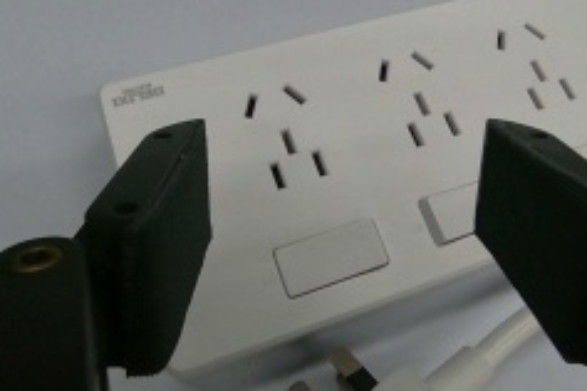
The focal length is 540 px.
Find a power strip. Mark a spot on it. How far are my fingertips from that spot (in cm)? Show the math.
Where the fingertips would meet: pixel (358, 186), depth: about 11.2 cm
Power strip: pixel (347, 110), depth: about 16.5 cm
Ahead = object depth - fingertip depth = 16.5 - 11.2 = 5.3 cm
Right of the fingertips: about 0.2 cm
Down from the fingertips: about -2.0 cm
Straight-line distance = sqrt(ahead^2 + right^2 + down^2) = sqrt(5.3^2 + 0.2^2 + (-2.0)^2) = 5.7 cm
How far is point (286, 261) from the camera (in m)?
0.144
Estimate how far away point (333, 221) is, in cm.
15.1
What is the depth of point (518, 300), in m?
0.173
